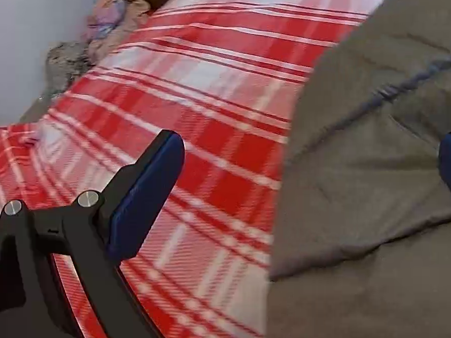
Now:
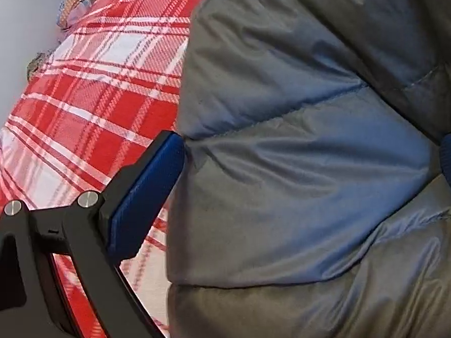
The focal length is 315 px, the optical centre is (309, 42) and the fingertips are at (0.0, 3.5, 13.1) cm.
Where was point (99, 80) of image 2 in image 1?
[178, 102]
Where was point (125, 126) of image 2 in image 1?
[215, 153]
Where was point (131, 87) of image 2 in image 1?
[218, 116]
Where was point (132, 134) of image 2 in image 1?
[223, 161]
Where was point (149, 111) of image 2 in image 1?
[242, 143]
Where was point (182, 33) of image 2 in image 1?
[271, 75]
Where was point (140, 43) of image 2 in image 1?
[223, 75]
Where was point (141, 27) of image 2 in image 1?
[221, 58]
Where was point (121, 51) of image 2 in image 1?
[202, 77]
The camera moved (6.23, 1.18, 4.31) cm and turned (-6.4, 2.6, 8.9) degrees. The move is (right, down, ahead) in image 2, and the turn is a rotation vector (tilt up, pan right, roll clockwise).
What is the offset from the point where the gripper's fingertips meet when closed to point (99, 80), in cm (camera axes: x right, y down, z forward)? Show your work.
Match in image 1: (178, 102)
Lens distortion: too large to triangulate
Estimated depth ≈ 24.8 cm
Right of the camera ≈ -19.9 cm
Down from the camera ≈ 3.6 cm
From the fingertips = (right, down, depth) - fingertips = (-19.9, 3.6, 24.8) - (0.0, 3.5, 13.1) = (-19.9, 0.1, 11.7) cm
If I closed now, would that point be between the fingertips? no
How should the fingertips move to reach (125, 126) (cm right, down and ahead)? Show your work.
Match in image 1: (215, 153)
Lens distortion: too large to triangulate
Estimated depth ≈ 19.7 cm
Right of the camera ≈ -13.5 cm
Down from the camera ≈ 6.1 cm
From the fingertips = (right, down, depth) - fingertips = (-13.5, 6.1, 19.7) - (0.0, 3.5, 13.1) = (-13.5, 2.6, 6.6) cm
If I closed now, would that point be between the fingertips? no
